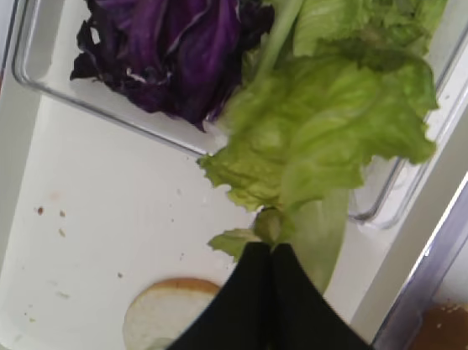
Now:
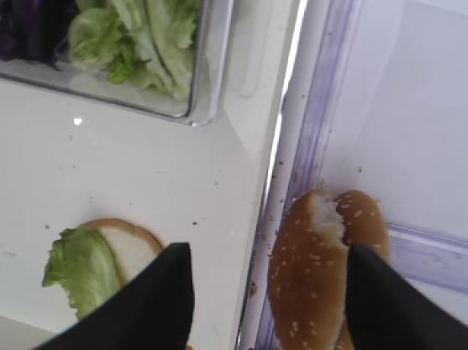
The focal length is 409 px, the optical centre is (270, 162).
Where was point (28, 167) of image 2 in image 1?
[116, 217]
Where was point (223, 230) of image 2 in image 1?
hidden
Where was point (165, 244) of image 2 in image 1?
hidden
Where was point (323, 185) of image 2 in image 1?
[444, 288]
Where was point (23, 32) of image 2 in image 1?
[182, 90]
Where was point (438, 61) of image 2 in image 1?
out of view
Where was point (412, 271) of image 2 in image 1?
out of view
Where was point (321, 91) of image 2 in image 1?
out of view
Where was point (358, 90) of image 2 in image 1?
out of view
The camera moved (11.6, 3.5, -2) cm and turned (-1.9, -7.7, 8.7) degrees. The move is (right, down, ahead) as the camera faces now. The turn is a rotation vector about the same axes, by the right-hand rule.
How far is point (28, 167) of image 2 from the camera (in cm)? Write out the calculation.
Match in image 1: (116, 217)
Lens distortion: small
Without the rotation = (116, 217) rotated by (1.9, 7.7, -8.7) degrees = (185, 219)
Parallax in x = 185 - 28 = 157 px
Pixels from centre = 185 - 270 = -85 px
Depth = (focal length * move right - pixels from centre * move ahead) / parallax = (409 * 11.6 - (-85) * (-2)) / 157 = (4744.4 - 170) / 157 = 4574.4 / 157 = 29.1 cm
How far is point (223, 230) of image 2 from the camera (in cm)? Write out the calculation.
Match in image 1: hidden, so can't triangulate
Estimated depth: about 28.1 cm
